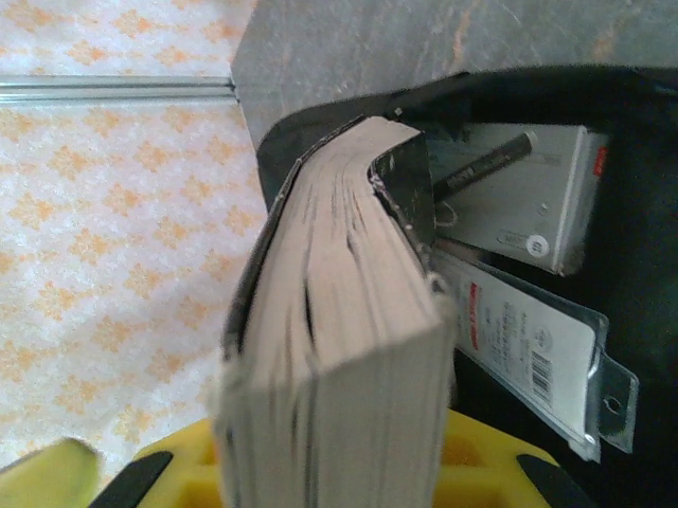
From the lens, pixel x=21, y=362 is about 583 millimeters away.
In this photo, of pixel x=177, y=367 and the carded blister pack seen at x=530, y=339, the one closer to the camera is the carded blister pack seen at x=530, y=339.
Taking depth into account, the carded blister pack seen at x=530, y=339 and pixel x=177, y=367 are 599 millimeters apart.
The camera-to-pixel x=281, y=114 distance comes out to 611 millimeters.
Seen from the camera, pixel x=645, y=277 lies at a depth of 240 millimeters.
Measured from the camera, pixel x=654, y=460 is 258 millimeters away.
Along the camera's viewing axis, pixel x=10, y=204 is 613 millimeters out.
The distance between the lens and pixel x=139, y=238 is 690 millimeters.
